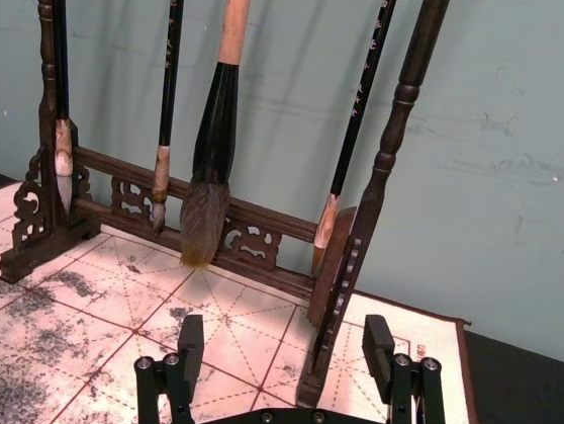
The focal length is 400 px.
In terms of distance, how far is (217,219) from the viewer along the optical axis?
26.2cm

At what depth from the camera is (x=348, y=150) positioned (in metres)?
0.235

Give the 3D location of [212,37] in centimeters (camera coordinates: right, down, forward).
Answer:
(-6.3, -15.8, 35.4)

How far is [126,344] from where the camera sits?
282mm

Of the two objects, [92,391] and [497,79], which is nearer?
[92,391]

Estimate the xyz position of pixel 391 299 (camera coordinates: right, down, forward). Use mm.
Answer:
(109, 87, 403)

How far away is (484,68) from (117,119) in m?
0.352

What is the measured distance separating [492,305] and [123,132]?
41.1 centimetres

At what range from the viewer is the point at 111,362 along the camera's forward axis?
26.6cm

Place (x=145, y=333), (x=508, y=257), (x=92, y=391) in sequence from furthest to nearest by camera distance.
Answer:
1. (x=508, y=257)
2. (x=145, y=333)
3. (x=92, y=391)

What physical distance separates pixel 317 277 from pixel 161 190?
0.422ft

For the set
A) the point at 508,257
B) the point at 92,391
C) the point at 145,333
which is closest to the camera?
the point at 92,391

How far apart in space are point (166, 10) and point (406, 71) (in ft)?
0.838

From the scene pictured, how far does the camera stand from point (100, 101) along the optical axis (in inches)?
16.37

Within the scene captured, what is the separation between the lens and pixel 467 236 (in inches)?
14.18

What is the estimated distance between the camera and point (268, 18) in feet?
1.096

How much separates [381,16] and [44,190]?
0.287m

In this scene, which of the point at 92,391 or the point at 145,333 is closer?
the point at 92,391

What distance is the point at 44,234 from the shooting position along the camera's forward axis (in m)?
0.336

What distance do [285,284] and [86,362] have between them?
0.475ft

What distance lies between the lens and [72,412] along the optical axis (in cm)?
23.1

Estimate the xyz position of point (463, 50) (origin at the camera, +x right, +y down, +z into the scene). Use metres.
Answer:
(0.139, -0.124, 0.305)
